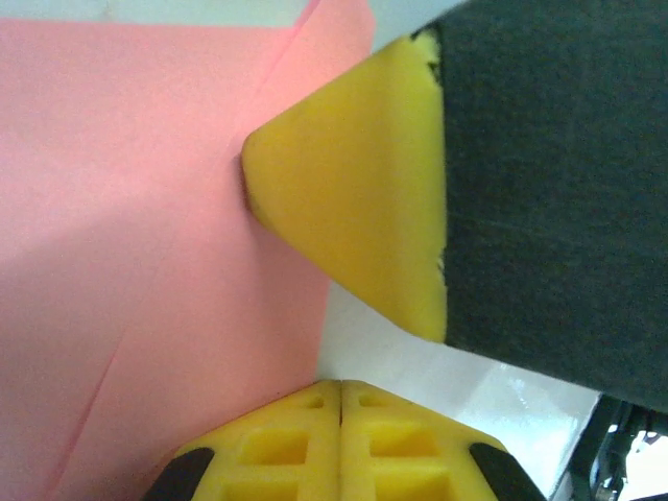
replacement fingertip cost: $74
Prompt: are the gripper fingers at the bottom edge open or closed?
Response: closed together

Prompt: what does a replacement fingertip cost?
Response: A replacement fingertip costs $74.

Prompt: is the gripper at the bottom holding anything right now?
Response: Nothing is visibly held between the yellow fingertips, which are pressed together.

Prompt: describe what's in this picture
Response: A wrist-camera view of a pink sheet on a pale surface, with a black object with a yellow tapered end over it and yellow gripper fingers at the bottom.

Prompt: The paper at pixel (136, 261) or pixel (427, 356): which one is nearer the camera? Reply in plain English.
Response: The paper at pixel (136, 261) is closer.

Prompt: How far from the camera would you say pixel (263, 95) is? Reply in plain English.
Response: Looks like 72 millimetres.

